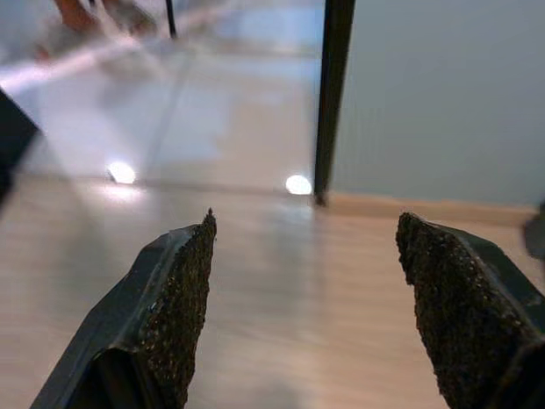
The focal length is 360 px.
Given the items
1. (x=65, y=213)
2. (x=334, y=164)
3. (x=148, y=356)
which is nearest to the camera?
(x=148, y=356)

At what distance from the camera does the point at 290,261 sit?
798 millimetres

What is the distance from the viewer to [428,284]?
8.7 centimetres

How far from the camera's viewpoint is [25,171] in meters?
0.98

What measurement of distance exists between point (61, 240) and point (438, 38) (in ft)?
2.90

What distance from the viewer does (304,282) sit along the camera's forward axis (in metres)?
0.77

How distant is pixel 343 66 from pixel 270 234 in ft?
1.40

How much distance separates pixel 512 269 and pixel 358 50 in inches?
19.02

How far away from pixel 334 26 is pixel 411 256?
1.468ft

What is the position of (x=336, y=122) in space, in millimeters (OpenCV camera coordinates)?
(111, -141, 619)

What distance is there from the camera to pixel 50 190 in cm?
94.0

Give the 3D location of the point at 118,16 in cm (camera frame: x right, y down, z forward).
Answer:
(-52.9, -64.9, 123.3)

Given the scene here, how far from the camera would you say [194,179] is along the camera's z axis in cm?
91.3

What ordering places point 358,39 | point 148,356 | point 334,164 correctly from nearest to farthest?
point 148,356, point 358,39, point 334,164

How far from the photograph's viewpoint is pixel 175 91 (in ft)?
3.58

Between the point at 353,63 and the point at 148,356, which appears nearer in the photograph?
the point at 148,356

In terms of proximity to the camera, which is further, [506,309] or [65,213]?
[65,213]

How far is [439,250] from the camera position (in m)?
0.08

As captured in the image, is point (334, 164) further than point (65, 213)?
No

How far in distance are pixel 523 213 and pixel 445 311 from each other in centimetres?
84.7

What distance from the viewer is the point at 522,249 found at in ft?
2.50

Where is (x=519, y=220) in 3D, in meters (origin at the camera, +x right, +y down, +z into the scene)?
(0.537, 0.035, 0.777)

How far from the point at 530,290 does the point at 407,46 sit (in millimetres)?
484
